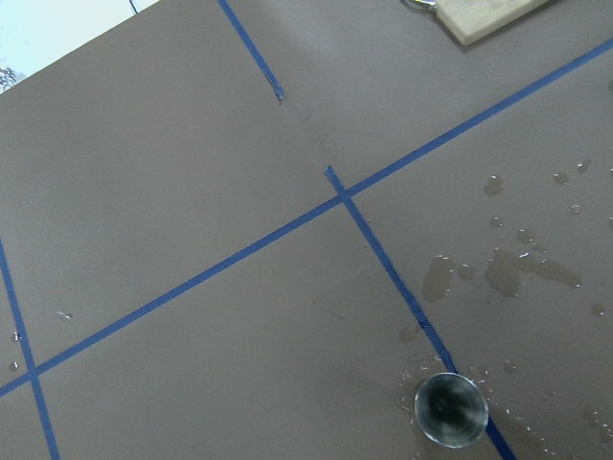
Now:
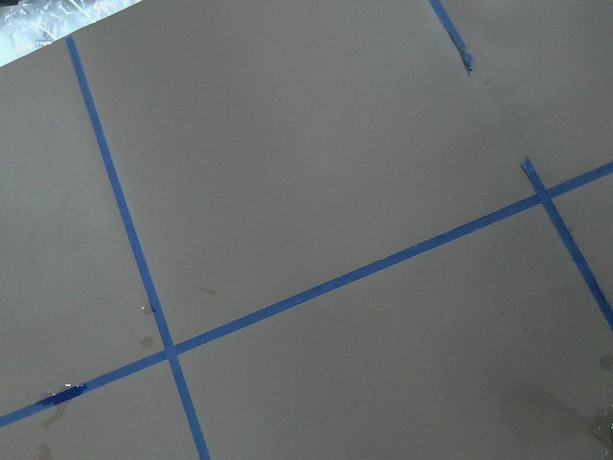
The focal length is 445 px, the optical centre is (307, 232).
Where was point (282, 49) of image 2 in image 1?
[131, 103]
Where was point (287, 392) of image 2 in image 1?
[130, 397]
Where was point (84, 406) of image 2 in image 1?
out of view
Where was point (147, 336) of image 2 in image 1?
[14, 362]
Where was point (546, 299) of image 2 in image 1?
[350, 285]
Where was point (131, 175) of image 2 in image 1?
[7, 223]
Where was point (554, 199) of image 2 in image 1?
[352, 197]
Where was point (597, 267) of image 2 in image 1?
[392, 251]
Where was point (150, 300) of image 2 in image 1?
[18, 329]
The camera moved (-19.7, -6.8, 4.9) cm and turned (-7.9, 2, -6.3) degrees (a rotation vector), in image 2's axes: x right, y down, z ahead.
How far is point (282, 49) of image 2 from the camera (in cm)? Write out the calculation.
Same point in image 1: (131, 103)
Lens distortion: small
With the camera's turn undone = (131, 103) rotated by (7.9, -2, 6.3) degrees = (122, 10)
Parallax in x = 122 - 282 = -160 px
Pixels from centre = 122 - 307 = -185 px
Depth = (focal length * move right - pixels from centre * move ahead) / parallax = (445 * (-19.7) - (-185) * 4.9) / (-160) = (-8766.5 - (-906.5)) / (-160) = -7860 / (-160) = 49.1 cm
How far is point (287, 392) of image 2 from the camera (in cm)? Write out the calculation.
Same point in image 1: (130, 397)
Lens distortion: small
With the camera's turn undone = (130, 397) rotated by (7.9, -2, 6.3) degrees = (105, 312)
Parallax in x = 105 - 287 = -182 px
Pixels from centre = 105 - 307 = -202 px
Depth = (focal length * move right - pixels from centre * move ahead) / parallax = (445 * (-19.7) - (-202) * 4.9) / (-182) = (-8766.5 - (-989.8)) / (-182) = -7776.7 / (-182) = 42.7 cm
